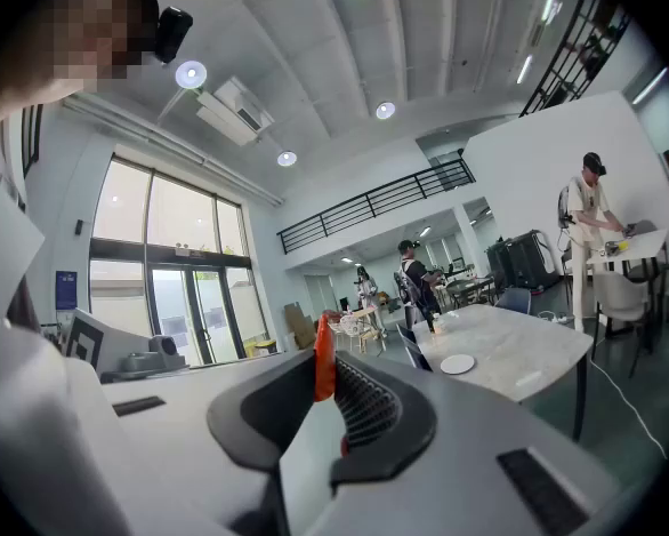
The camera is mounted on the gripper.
What's the depth of the spot at pixel x=467, y=258 in this frame? Roughly is fine. 5.9 meters
For this image, is the camera closer to the spot at pixel x=186, y=255 or not, when compared with the plate at x=458, y=364? Write 1 for yes and 0 for no. 0
Tell me: the spot at pixel x=411, y=273 or the spot at pixel x=422, y=199, which is nearer the camera? The spot at pixel x=411, y=273
I'd like the distance from the camera to the spot at pixel x=330, y=209. Roughly is fine. 5.0 meters
